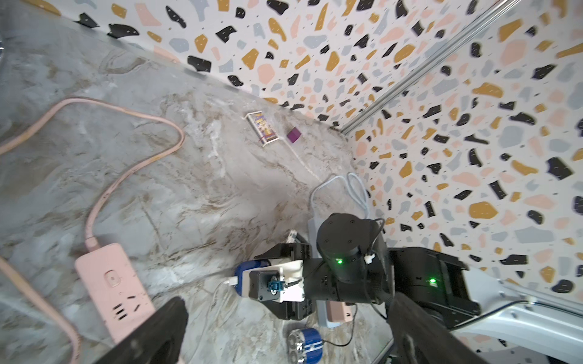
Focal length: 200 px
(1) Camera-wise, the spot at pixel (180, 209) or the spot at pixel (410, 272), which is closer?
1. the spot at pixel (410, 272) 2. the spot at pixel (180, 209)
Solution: 1.
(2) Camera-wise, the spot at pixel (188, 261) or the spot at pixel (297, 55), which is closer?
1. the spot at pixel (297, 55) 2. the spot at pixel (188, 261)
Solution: 2.
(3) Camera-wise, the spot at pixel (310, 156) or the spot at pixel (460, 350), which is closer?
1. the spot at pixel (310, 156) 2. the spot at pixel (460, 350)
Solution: 2.
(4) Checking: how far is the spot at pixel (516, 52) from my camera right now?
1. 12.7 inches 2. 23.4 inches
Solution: 2.
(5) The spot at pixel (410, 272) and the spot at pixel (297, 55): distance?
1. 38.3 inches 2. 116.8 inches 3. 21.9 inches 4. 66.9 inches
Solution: 3.
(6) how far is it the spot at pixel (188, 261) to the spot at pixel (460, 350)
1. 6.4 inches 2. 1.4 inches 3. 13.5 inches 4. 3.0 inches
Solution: 3.
